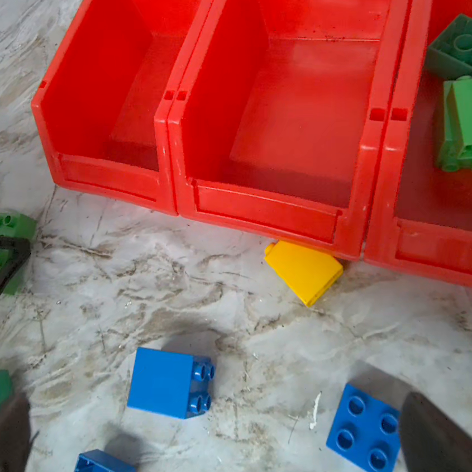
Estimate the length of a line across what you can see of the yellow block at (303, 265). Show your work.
Real size ≈ 3.9 cm
Endpoints: (280, 241), (327, 289)
Size in the image = √((327 − 280)² + (289 − 241)²) = 67 px
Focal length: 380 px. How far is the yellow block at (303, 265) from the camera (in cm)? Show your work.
Depth = focal length × real size / size in the image = 380 × 3.9 / 67 = 22.1 cm
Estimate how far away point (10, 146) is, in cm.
39.2
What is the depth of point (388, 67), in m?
0.192
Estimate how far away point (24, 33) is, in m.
0.458
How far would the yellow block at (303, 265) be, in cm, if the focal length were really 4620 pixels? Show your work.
Depth = focal length × real size / size in the image = 4620 × 3.9 / 67 = 268.9 cm
